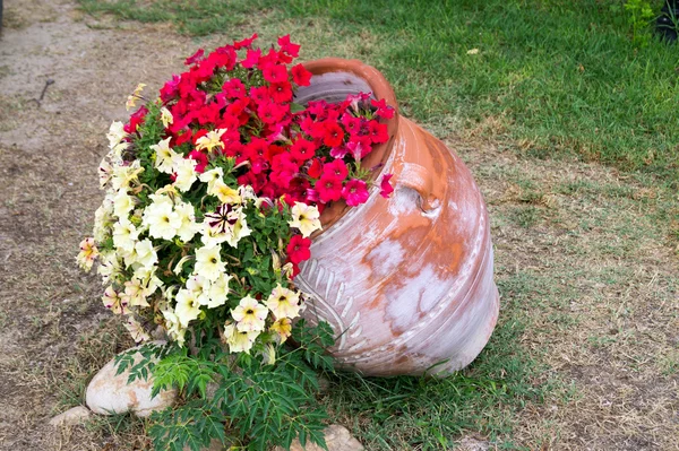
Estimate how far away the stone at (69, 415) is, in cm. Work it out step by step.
Edge pixels: (49, 424), (90, 411)
Real size ≈ 14.2 cm
Apparent size = √((90 − 49)² + (424 − 411)²) = 43 px
Focal length ≈ 820 px
Depth = focal length × real size / apparent size = 820 × 14.2 / 43 = 270.8 cm
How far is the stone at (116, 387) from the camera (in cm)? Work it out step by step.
Edge pixels: (85, 392), (175, 392)
Real size ≈ 29.5 cm
Apparent size = 175 − 85 = 90 px
Depth = focal length × real size / apparent size = 820 × 29.5 / 90 = 268.8 cm
